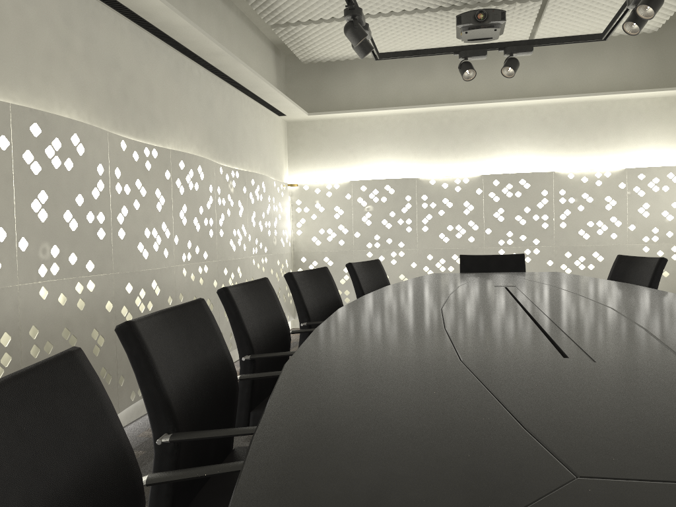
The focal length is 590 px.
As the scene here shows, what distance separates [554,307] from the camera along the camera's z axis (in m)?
1.87

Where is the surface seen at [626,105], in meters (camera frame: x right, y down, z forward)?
(2.52, -1.29, 5.10)

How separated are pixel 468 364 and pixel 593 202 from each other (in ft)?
14.6

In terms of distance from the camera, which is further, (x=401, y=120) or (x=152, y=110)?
(x=401, y=120)

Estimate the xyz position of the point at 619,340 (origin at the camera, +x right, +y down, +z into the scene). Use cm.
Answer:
(63, 19, 131)

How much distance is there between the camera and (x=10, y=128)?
2.09 m

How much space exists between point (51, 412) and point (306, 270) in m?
1.96

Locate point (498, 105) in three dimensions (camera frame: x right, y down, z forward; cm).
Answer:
(144, -132, 523)

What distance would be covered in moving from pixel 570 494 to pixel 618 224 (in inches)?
202

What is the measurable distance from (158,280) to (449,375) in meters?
2.33

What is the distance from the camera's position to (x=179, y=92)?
3.51m

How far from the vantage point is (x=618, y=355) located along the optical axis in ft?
3.78

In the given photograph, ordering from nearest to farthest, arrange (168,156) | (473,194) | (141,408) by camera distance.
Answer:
(141,408)
(168,156)
(473,194)

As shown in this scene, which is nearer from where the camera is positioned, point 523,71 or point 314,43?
point 314,43

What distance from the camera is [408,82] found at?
17.9ft

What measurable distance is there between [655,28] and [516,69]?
186 cm

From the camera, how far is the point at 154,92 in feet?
10.6

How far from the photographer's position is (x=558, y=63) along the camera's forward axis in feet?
17.1

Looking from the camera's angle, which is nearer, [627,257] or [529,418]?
[529,418]

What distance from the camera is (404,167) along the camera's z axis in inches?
217

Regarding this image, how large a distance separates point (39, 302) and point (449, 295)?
5.22 ft

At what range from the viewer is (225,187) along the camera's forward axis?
13.3 feet

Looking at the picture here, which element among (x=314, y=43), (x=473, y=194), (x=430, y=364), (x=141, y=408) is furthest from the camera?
(x=473, y=194)
